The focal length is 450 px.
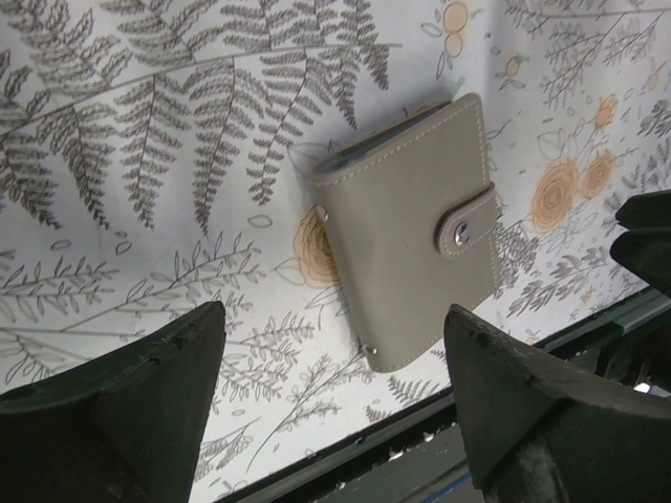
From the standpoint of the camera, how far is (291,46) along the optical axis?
5.74 inches

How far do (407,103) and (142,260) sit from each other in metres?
0.11

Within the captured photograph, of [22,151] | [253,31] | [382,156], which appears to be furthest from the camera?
[382,156]

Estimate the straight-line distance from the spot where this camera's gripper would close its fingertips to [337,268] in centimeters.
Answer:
4.2

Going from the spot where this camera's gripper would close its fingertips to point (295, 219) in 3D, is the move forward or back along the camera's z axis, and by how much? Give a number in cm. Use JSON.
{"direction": "forward", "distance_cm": 2.1}

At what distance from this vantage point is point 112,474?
0.08m

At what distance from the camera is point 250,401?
19.0 cm

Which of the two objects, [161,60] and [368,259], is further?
[368,259]

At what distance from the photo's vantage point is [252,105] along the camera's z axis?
0.477 ft

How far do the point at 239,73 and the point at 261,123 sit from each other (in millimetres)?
17

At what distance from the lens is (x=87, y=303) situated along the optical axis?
0.14m

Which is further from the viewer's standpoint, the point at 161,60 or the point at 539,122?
the point at 539,122

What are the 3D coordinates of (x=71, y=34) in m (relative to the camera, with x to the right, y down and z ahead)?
(-0.067, -0.055, 0.115)

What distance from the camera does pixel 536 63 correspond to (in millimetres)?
210

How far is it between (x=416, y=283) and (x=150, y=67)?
12.7cm

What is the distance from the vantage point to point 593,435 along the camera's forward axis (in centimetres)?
6.2

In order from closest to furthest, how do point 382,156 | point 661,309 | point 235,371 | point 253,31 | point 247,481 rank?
point 253,31 → point 382,156 → point 235,371 → point 247,481 → point 661,309

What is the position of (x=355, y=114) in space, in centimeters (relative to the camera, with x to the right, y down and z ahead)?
(0.8, -5.1, 16.8)

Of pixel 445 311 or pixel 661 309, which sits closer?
pixel 445 311

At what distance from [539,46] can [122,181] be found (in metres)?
0.19

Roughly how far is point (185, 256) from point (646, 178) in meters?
0.31

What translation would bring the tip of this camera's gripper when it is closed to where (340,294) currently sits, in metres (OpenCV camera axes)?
(0.004, -0.002, 0.046)

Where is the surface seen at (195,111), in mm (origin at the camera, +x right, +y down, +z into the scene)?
(-43, -42, 137)

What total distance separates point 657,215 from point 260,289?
162 mm

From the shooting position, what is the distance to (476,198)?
192 mm

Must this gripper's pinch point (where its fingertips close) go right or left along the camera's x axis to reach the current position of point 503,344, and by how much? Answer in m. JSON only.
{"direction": "right", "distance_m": 0.041}

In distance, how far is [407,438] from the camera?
270 mm
